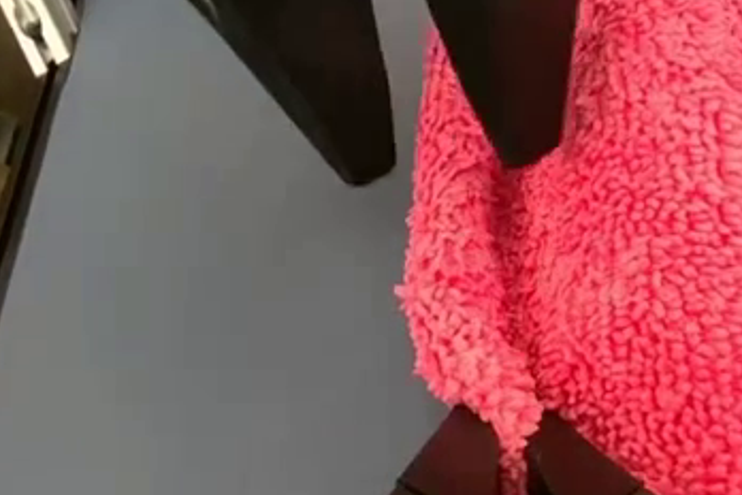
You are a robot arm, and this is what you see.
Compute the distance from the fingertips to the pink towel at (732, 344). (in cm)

3.8 cm

